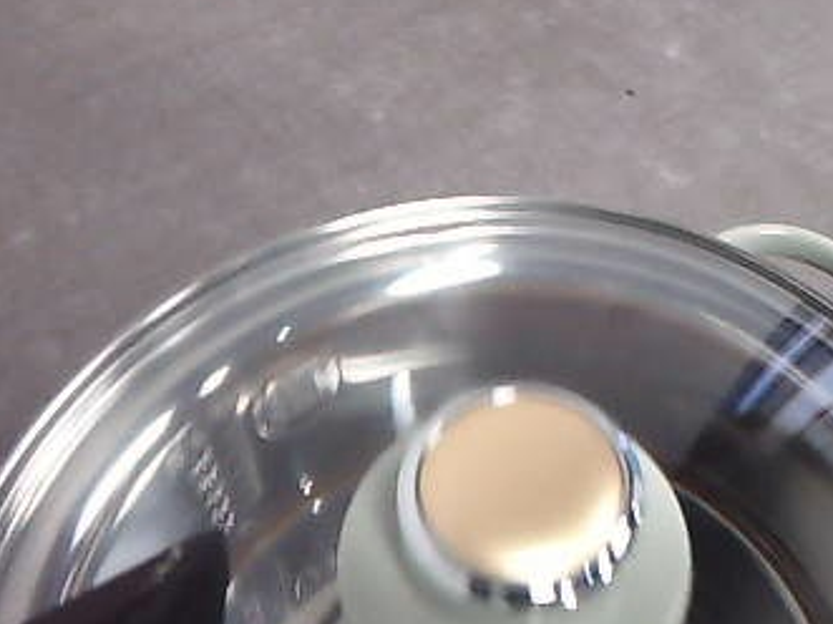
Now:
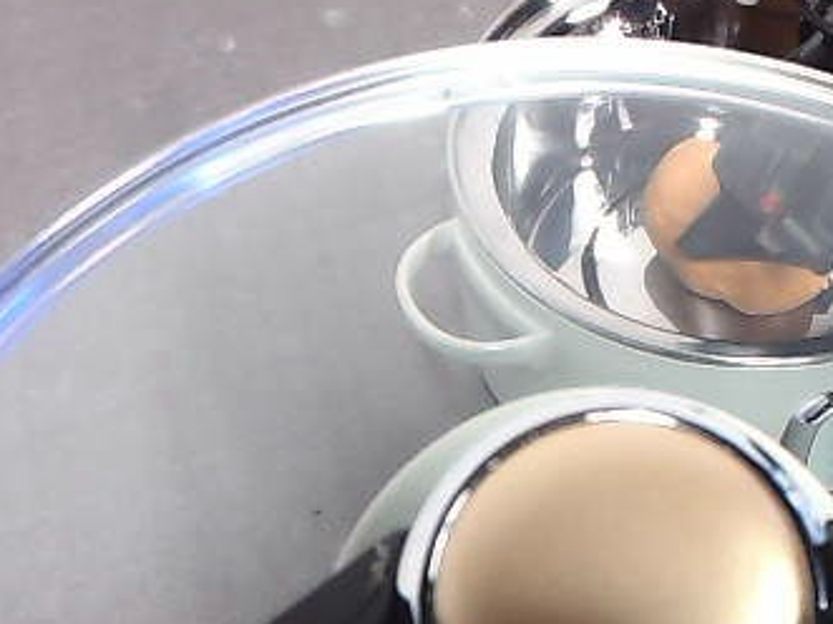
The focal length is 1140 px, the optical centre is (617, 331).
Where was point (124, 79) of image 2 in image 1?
out of view
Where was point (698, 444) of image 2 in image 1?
moved
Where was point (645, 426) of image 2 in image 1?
moved
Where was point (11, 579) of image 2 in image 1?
out of view
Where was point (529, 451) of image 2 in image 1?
moved
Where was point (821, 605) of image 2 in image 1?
on the gripper
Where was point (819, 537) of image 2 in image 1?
on the gripper
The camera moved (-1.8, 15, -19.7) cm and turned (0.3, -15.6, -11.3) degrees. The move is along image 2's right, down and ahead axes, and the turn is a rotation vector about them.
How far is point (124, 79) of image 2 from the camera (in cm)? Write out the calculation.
Same point in image 1: out of view, so can't triangulate
Depth by eye ~ 67.9 cm
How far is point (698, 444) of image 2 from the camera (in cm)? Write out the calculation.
Same point in image 1: it moved, so can't triangulate
Depth by eye ~ 11.5 cm
